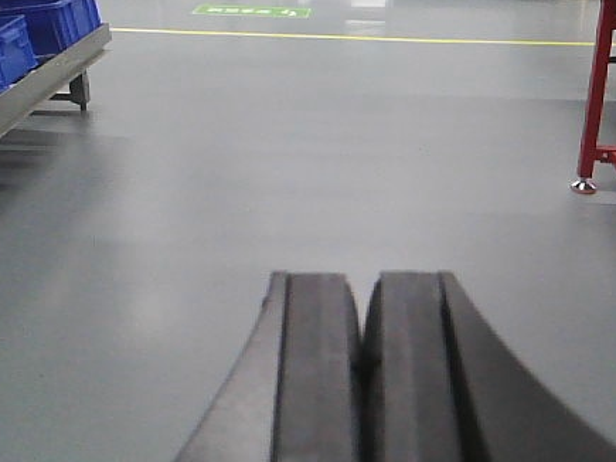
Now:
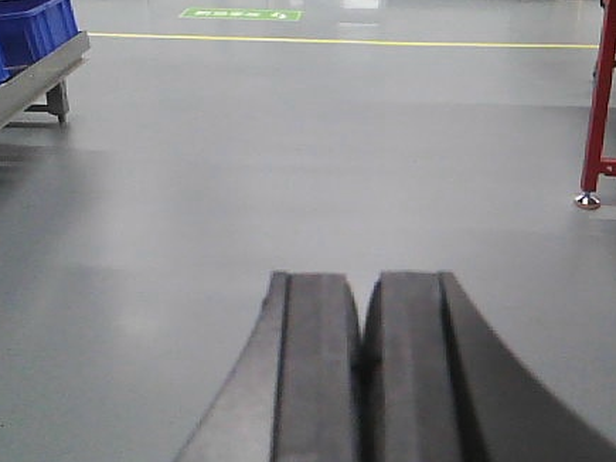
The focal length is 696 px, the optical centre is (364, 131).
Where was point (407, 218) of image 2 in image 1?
[412, 201]
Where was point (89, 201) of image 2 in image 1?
[112, 183]
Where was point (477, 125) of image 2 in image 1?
[480, 117]
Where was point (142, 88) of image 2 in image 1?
[158, 80]
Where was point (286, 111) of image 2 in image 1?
[297, 102]
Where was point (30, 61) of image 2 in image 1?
[57, 50]
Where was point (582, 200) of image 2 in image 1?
[579, 186]
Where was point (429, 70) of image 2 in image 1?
[435, 65]
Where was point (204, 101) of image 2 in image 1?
[218, 92]
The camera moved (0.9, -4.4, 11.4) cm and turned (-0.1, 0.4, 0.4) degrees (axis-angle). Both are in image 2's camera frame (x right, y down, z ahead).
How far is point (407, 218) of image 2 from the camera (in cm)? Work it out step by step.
Match in image 1: (412, 201)
Lens distortion: small
With the camera's turn undone = (412, 201) rotated by (0.1, -0.4, -0.4) degrees = (408, 199)
Parallax in y = 199 - 218 = -19 px
Pixels from centre = 199 - 131 = 68 px
Depth = (focal length * move down - pixels from centre * move ahead) / parallax = (696 * (-4.4) - 68 * 11.4) / (-19) = (-3062.4 - 775.2) / (-19) = -3837.6 / (-19) = 202.0 cm
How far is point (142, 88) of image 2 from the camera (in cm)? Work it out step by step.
Match in image 1: (158, 80)
Lens distortion: small
With the camera's turn undone = (158, 80) rotated by (0.1, -0.4, -0.4) degrees = (152, 80)
Parallax in x = 152 - 142 = 10 px
Pixels from centre = 152 - 364 = -212 px
Depth = (focal length * move right - pixels from centre * move ahead) / parallax = (696 * 0.9 - (-212) * 11.4) / 10 = (626.4 - (-2416.8)) / 10 = 3043.2 / 10 = 304.3 cm
